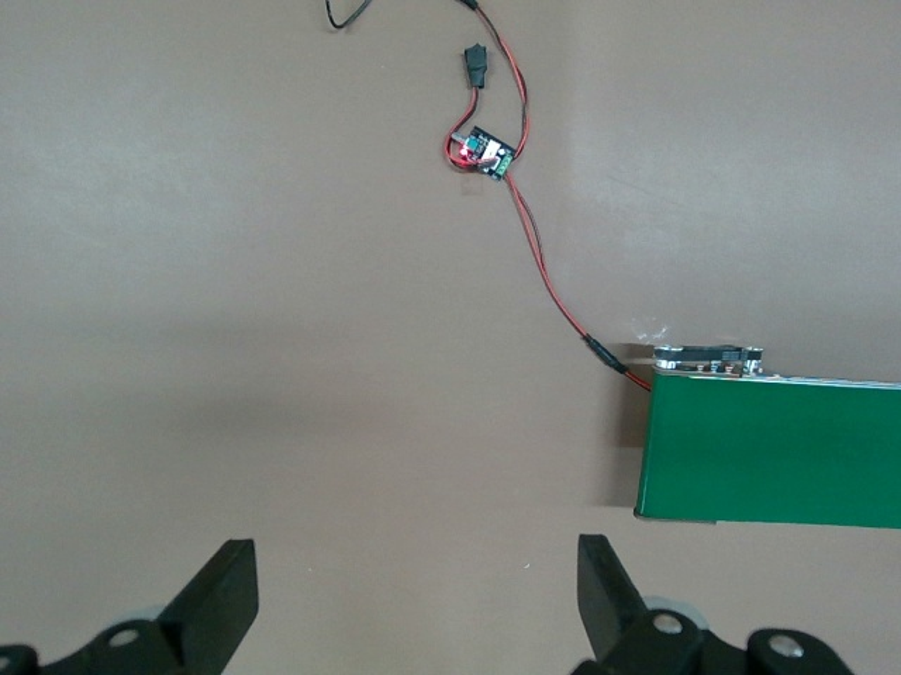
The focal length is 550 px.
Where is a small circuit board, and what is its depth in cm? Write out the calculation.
Location: (483, 148)
Opposite edges: (465, 140), (507, 166)
Size in pixels = sqrt((507 - 465)**2 + (166 - 140)**2) = 49 px
Real size ~ 4.9 cm
Distance from the camera = focal length * real size / size in pixels = 550 * 4.9 / 49 = 55.0 cm
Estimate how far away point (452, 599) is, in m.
0.639
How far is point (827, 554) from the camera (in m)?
0.639
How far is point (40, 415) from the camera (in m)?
0.588
